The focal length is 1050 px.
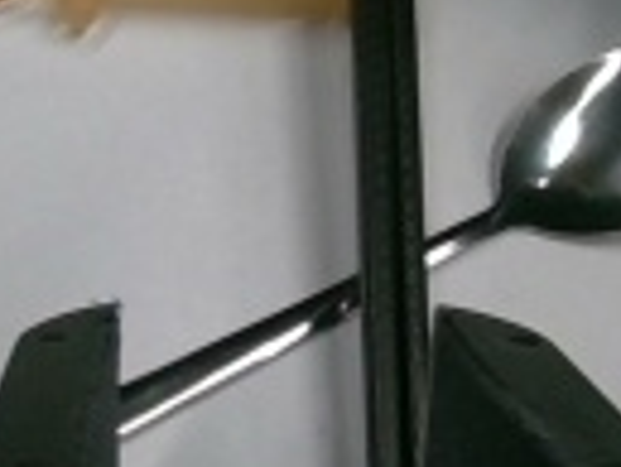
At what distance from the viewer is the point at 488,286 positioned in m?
0.199

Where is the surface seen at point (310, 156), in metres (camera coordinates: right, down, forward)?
(-0.001, -0.015, 0.210)

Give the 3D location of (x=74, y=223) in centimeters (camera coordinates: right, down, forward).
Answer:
(-4.2, -0.2, 18.4)

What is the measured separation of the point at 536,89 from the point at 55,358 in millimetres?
176

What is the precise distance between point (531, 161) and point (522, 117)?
24mm

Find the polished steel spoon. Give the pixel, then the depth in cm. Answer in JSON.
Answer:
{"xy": [608, 142], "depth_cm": 21.2}

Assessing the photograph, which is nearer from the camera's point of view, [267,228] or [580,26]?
[267,228]

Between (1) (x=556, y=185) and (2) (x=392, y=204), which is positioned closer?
(2) (x=392, y=204)

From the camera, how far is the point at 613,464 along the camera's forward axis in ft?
0.247

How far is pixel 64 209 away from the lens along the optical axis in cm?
18.6

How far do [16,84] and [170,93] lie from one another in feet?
0.101

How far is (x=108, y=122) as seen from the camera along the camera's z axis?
203 millimetres

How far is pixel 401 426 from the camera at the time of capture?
0.161 m

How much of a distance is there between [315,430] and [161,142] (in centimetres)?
6.8

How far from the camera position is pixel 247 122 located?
0.696ft

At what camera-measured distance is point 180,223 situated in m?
0.190

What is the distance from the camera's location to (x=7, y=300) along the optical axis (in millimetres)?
169

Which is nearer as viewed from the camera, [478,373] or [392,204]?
[478,373]
